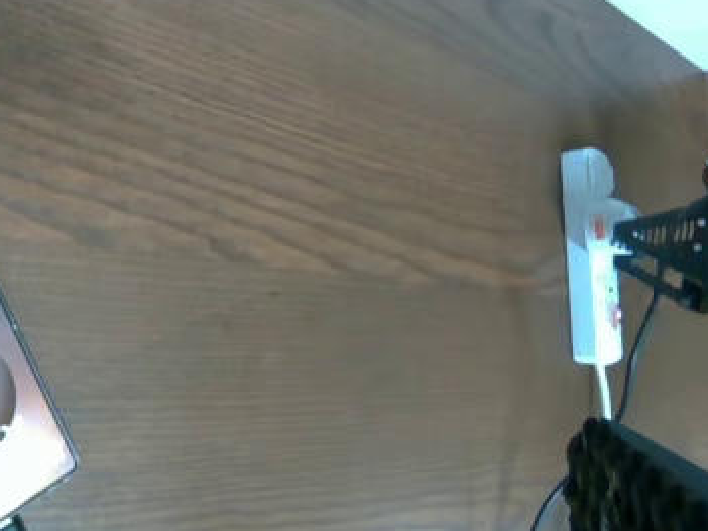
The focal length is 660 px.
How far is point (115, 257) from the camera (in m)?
0.337
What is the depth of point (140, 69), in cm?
35.8
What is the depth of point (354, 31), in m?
0.476
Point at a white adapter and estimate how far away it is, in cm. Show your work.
Position in the image: (592, 210)
Opposite edges: (597, 150), (608, 363)
Apparent span = √((608 - 597)² + (363 - 150)²) = 213 px
Physical span ≈ 20.4 cm
Distance from the camera = focal length × physical span / apparent span = 660 × 20.4 / 213 = 63.2 cm
